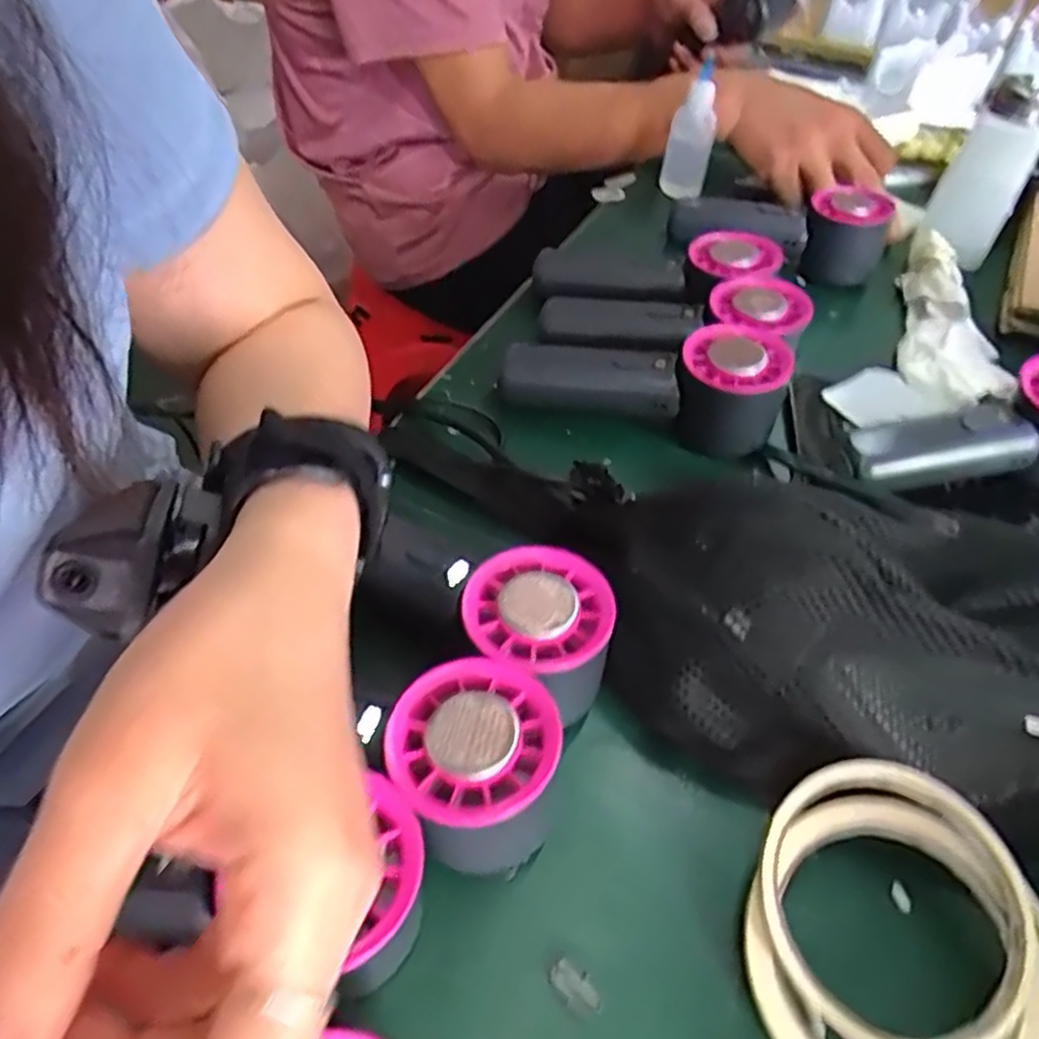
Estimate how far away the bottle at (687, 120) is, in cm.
62.8
